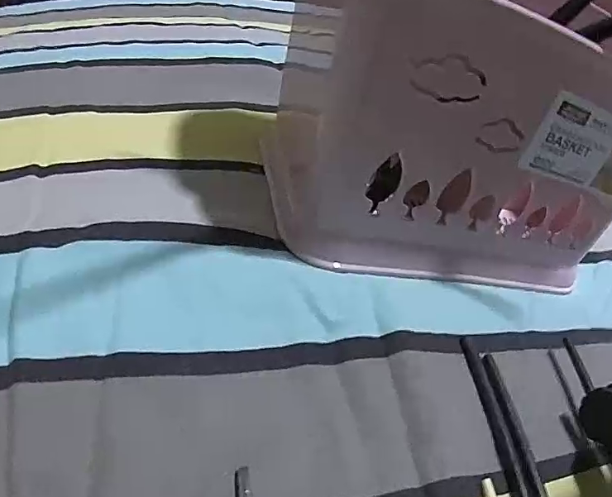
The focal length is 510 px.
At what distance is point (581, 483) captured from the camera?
0.143 m

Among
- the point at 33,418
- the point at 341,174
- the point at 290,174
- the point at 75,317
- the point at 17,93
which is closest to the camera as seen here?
the point at 33,418

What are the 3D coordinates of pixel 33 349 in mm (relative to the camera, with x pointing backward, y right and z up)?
(-130, -78, -26)

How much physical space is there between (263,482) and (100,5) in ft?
1.454

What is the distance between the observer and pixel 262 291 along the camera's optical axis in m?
0.166

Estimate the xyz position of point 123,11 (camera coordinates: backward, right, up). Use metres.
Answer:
(-0.384, -0.143, 0.212)

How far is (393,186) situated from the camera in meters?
0.171

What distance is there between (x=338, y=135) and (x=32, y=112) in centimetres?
15.9

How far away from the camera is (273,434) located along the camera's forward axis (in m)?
0.130

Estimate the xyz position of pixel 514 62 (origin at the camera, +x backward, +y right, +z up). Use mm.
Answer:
(-139, 63, 60)

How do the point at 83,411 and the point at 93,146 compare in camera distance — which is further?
the point at 93,146

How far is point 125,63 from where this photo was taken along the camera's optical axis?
0.276 meters

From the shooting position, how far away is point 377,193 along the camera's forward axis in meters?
0.172

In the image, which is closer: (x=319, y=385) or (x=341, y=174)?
(x=319, y=385)

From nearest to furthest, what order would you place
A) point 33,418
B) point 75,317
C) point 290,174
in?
point 33,418, point 75,317, point 290,174

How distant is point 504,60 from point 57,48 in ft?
0.892

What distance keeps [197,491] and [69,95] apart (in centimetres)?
21.3

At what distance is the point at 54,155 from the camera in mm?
199

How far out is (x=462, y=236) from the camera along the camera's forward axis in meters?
0.189

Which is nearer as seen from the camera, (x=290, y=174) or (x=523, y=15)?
(x=523, y=15)

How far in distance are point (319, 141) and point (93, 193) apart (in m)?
0.087

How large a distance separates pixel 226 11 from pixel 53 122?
25.4 cm

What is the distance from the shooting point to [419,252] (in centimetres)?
19.1
